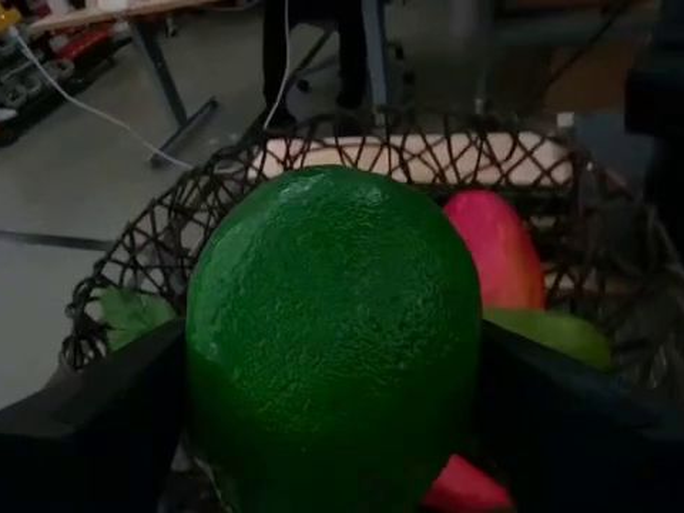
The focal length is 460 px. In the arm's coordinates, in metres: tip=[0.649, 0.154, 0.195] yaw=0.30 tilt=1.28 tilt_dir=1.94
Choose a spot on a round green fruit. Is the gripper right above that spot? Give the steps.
Round green fruit: at (331, 335)
Spot straight below the gripper: (335, 341)
Offset right in the picture ≈ 0.002 m
Offset up in the picture ≈ -0.021 m
Picture right, in the arm's axes = (cos(yaw), sin(yaw)) = (cos(0.30), sin(0.30)) = (0.955, 0.296)
Picture up, in the arm's axes = (-sin(yaw), cos(yaw)) = (-0.296, 0.955)
Move = offset right × picture right + offset up × picture up = 0.002 × (0.955, 0.296) + (-0.021) × (-0.296, 0.955) = (0.008, -0.019) m
Goal = tip + move = (0.649, 0.154) + (0.008, -0.019) = (0.657, 0.135) m
Distance to move = √(0.008² + (-0.019)²) = 0.021 m
Lined up (within 0.02 m)? 0.021 ≥ 0.02, so no
